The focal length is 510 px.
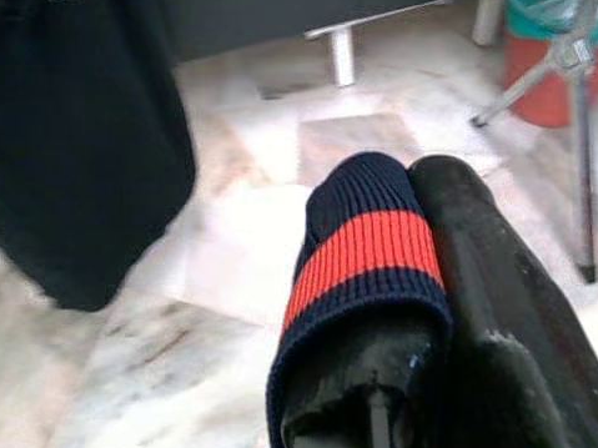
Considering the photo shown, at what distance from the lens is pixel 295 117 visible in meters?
1.11

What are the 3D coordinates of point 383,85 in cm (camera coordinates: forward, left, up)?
(114.5, -19.7, 31.9)

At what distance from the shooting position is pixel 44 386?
2.670ft

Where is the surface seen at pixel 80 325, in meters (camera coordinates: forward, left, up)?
(0.870, 0.361, -0.167)

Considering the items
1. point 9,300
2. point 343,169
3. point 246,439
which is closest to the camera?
point 343,169

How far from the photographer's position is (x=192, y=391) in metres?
0.77

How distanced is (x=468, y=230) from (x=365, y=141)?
995mm

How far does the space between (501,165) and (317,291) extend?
97.6cm

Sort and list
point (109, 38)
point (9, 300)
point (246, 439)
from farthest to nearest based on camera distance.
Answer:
point (9, 300)
point (246, 439)
point (109, 38)

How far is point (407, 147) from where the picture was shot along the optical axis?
101.3 cm

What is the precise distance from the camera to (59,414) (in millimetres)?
781

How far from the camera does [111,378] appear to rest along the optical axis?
0.81 meters

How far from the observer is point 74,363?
83.0 centimetres

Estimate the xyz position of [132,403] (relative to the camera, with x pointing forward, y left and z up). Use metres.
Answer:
(0.774, 0.243, -0.264)

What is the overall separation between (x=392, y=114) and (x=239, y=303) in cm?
52.9

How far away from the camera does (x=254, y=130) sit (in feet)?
3.63

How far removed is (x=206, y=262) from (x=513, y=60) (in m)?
0.70

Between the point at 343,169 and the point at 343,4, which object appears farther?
the point at 343,4

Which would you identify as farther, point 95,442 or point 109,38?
point 95,442

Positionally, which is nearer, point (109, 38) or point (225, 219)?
point (109, 38)

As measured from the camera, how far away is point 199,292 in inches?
34.50

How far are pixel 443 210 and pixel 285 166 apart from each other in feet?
3.16

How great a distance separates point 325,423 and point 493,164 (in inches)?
38.23
